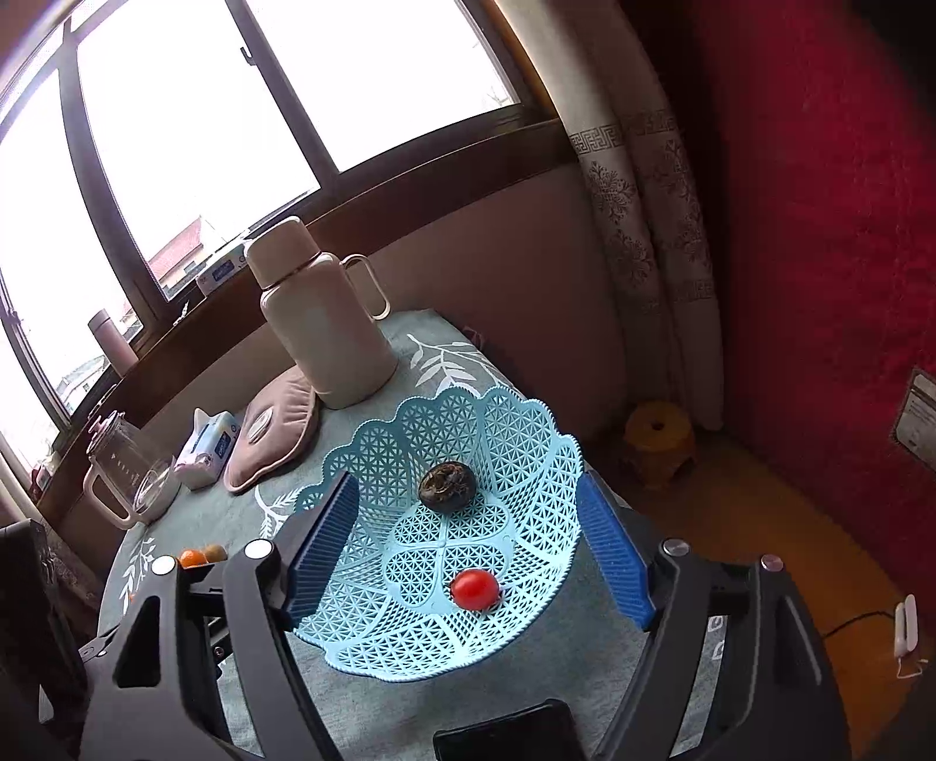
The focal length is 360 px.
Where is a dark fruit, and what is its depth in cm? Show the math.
Location: (450, 484)
Edges: (428, 507), (469, 467)
Apparent size = √((469 - 428)² + (507 - 467)²) = 57 px
True size ≈ 4.2 cm
Depth = focal length · true size / apparent size = 360 · 4.2 / 57 = 26.5 cm
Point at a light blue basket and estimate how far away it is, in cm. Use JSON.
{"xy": [388, 619], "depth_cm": 19.6}
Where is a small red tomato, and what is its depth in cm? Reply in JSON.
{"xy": [475, 590], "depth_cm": 18.0}
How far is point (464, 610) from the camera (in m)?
0.192
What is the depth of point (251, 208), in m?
0.637
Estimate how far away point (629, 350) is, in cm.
91.7
